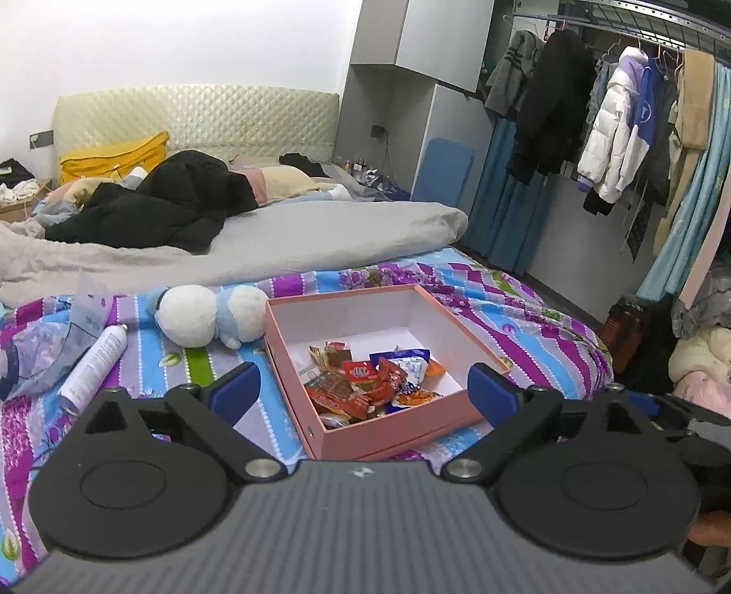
Is the distance from the camera to the white spray can near [94, 368] greater than the distance to point [527, 23]?
[A] Yes
[B] No

[B] No

How far is the grey duvet near [297, 238] from where the picture was taken?
[A] 980 mm
[B] 458 mm

[A] 980 mm

Which is nearest the camera out of point [606, 333] and the pink open box near [398, 434]?
[A] the pink open box near [398, 434]
[B] point [606, 333]

[A] the pink open box near [398, 434]

Would point [152, 133] be farther from the viewpoint than point [217, 243]?
[A] Yes
[B] No

[A] Yes

Give me the range from the camera to point [448, 88].
[A] 1949 mm
[B] 5522 mm
[C] 3281 mm

[A] 1949 mm

What's the camera's distance to point [541, 526]?
[A] 26 mm
[B] 40 mm

[B] 40 mm

Give me the direct distance from the white spray can near [94, 368] to the grey duvet near [297, 238].
[A] 665 mm
[B] 304 mm

[A] 665 mm

